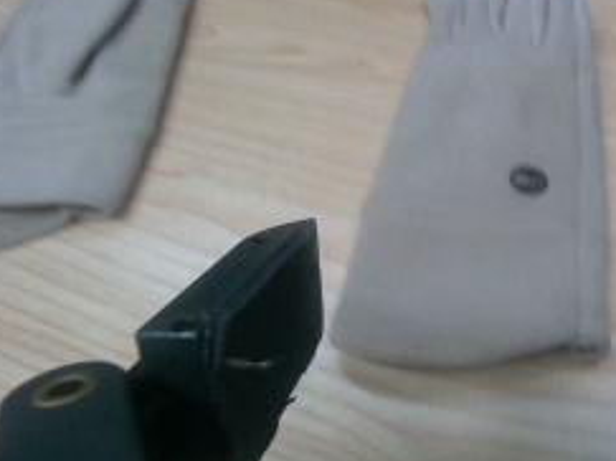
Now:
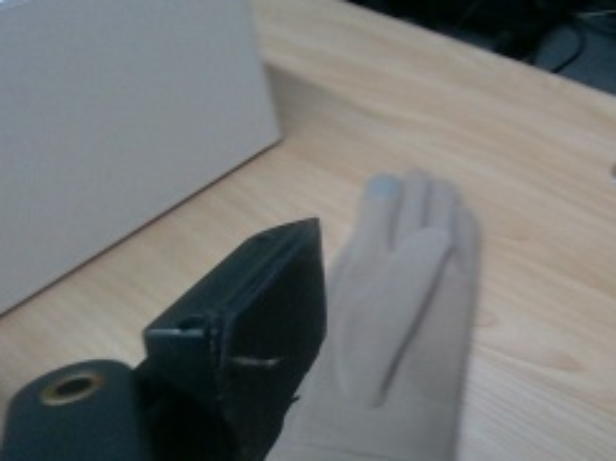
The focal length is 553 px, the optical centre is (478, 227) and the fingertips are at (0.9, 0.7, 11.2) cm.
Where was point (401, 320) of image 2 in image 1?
[93, 25]
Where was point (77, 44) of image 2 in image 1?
out of view
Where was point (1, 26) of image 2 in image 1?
out of view
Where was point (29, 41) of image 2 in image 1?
out of view
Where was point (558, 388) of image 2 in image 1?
[279, 67]
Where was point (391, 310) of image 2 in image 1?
[83, 19]
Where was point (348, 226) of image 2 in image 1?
out of view
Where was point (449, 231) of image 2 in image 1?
out of view
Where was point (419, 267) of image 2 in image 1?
out of view
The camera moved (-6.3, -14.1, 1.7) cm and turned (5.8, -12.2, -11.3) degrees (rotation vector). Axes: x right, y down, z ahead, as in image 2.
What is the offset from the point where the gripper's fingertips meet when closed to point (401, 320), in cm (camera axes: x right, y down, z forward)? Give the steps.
Match in image 1: (93, 25)
Lens distortion: small
Corrected for the turn = (93, 25) rotated by (-5.8, 12.2, 11.3) degrees = (290, 53)
Parallax in y = 53 - 320 = -267 px
Pixels from centre = 53 - 227 = -174 px
Depth = (focal length * move down - pixels from centre * move ahead) / parallax = (553 * (-14.1) - (-174) * 1.7) / (-267) = (-7797.3 - (-295.8)) / (-267) = -7501.5 / (-267) = 28.1 cm
Right of the camera = (x - centre x) * depth / focal length = (401 - 478) * 28.1 / 553 = -3.9 cm
Down from the camera = (y - centre y) * depth / focal length = (320 - 227) * 28.1 / 553 = 4.7 cm
Offset = (right, down, depth) - fingertips = (-3.9, 4.7, 28.1) - (0.9, 0.7, 11.2) = (-4.8, 4.0, 16.9) cm
Between the fingers? no
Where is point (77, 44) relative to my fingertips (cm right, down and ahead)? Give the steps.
Match in image 1: out of view, so can't triangulate
Estimated depth ~ 26.2 cm
Right of the camera ~ -19.2 cm
Down from the camera ~ -8.8 cm
Offset = (right, down, depth) - fingertips = (-19.2, -8.8, 26.2) - (0.9, 0.7, 11.2) = (-20.1, -9.5, 15.0) cm
Between the fingers? no
